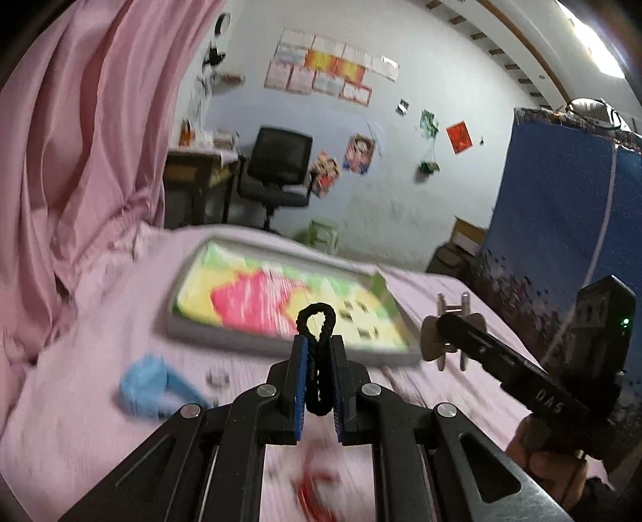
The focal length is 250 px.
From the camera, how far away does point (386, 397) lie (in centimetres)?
6.9

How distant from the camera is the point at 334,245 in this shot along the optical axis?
6.710ft

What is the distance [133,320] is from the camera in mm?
221

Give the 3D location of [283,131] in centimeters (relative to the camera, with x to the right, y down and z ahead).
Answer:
(-26.8, -115.8, 168.2)

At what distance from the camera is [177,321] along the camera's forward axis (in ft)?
0.710

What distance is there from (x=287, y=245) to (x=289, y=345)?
395mm

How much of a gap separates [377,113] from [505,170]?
128.8 centimetres

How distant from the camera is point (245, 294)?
350mm

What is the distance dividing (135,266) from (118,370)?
0.226 metres

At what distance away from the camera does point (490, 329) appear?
1.667 ft

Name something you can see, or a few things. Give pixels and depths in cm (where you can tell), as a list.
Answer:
- clip [431,337]: 15.6 cm
- shallow tray [193,333]: 22.6 cm
- pink bedsheet [100,402]

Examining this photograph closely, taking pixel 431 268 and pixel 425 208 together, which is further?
pixel 425 208

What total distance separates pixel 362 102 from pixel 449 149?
107.3 cm

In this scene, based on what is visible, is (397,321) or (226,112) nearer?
(397,321)

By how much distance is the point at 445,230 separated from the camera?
254.9cm

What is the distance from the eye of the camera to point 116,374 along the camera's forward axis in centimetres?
15.6

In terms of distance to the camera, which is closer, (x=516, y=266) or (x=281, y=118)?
(x=516, y=266)

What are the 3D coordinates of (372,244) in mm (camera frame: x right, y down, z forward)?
(559, -358, 2462)
